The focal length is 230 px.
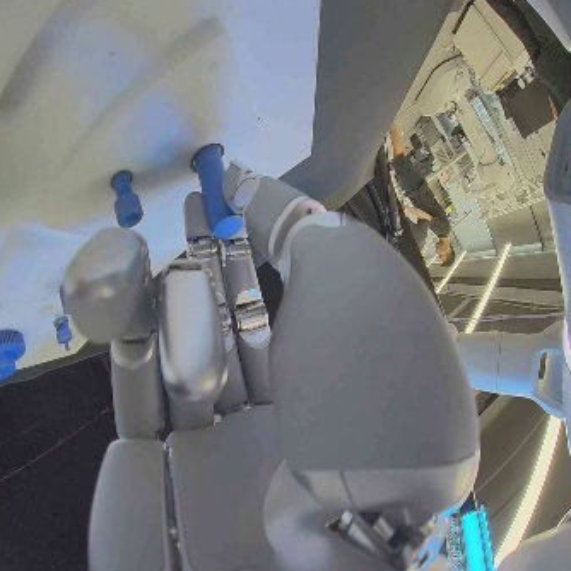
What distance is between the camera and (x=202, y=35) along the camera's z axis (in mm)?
65

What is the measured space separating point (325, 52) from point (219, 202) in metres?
0.10

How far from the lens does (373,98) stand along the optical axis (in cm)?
19.2

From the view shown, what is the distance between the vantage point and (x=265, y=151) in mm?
169

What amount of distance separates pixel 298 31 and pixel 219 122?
5.8 centimetres

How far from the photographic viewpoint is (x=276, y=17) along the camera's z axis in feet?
0.24

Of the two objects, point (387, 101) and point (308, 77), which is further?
point (387, 101)

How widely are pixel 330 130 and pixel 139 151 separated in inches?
7.06

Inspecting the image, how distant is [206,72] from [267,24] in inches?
1.29

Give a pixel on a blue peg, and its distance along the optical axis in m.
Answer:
(214,190), 0.116 m

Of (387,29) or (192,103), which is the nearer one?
(192,103)

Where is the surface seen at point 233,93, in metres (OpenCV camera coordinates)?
(-0.027, -0.079, 0.100)

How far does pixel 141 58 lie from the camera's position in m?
0.06

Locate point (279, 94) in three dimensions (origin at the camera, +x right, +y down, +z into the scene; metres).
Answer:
(-0.004, -0.093, 0.122)

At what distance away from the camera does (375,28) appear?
107 mm

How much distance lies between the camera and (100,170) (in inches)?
3.22

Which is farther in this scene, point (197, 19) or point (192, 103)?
point (192, 103)

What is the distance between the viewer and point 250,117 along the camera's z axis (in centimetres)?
12.4
